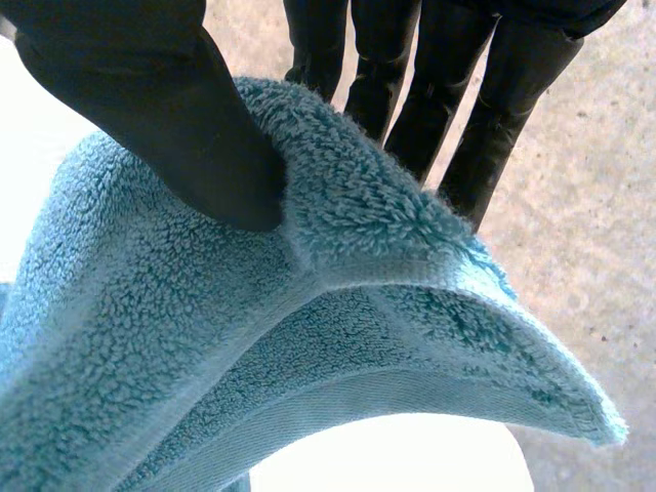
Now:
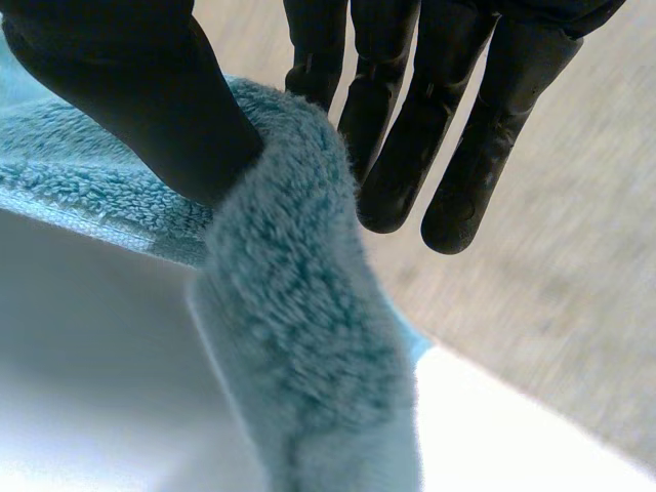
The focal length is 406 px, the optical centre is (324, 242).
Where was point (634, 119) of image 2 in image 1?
[543, 128]
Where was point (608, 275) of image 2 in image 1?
[497, 258]
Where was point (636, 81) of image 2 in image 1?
[550, 94]
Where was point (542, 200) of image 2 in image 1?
hidden
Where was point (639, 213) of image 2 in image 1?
[530, 210]
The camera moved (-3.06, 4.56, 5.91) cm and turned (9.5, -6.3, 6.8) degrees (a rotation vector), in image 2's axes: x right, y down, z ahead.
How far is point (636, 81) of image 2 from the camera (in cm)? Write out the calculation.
Same point in image 1: (550, 94)
Lens distortion: small
With the camera's turn undone = (550, 94) rotated by (-9.5, 6.3, -6.8) degrees = (582, 131)
Disparity in x = 582 - 636 = -54 px
Pixels from centre = 582 - 324 = 258 px
Depth = (focal length * move right - pixels from centre * move ahead) / disparity = (406 * (-3.06) - 258 * 5.91) / (-54) = (-1242.36 - 1524.78) / (-54) = -2767.14 / (-54) = 51.2 cm
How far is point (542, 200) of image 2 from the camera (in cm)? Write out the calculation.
Same point in image 1: hidden, so can't triangulate
Estimated depth: about 55.3 cm
